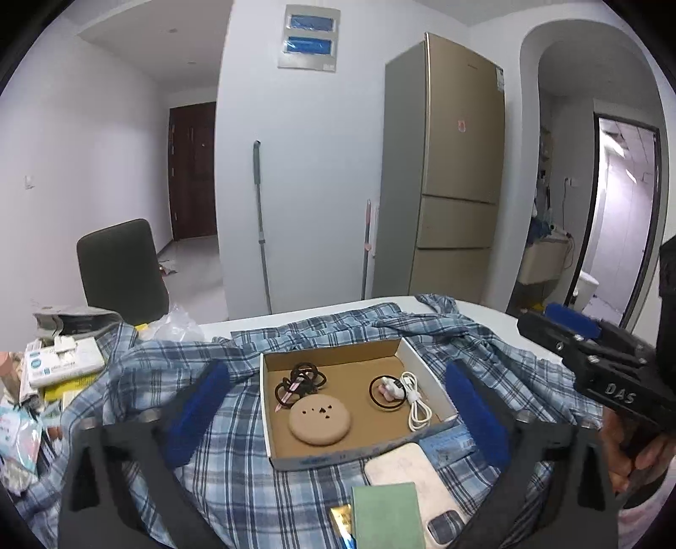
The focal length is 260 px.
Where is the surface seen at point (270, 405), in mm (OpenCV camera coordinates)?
(-95, 169, 330)

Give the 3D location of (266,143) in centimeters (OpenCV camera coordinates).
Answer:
(-37.9, -75.3, 119.6)

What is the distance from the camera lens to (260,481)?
0.224 metres

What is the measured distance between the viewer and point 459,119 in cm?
90.3

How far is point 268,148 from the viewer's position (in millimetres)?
1211

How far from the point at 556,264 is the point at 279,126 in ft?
7.799

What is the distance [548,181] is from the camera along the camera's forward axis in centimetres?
177.8

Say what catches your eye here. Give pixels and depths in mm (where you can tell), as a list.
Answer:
- green booklet [387, 515]
- blue plaid shirt [237, 456]: 251 mm
- pale case [406, 469]: 233 mm
- shallow cardboard box [338, 457]: 243 mm
- dark chair [123, 270]: 744 mm
- white table [237, 325]: 510 mm

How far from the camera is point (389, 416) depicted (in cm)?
32.6

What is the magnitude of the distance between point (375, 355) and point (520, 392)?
0.895ft

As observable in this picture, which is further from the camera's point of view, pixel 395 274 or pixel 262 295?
pixel 262 295

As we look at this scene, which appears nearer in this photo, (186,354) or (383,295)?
(186,354)

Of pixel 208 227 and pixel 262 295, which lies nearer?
pixel 262 295

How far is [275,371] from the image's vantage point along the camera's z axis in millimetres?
391

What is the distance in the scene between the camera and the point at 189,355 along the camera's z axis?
13.42 inches

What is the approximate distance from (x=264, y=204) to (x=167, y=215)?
298.1 cm

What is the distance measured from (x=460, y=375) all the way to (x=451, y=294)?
1.357m

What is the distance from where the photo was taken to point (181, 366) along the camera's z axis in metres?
0.315
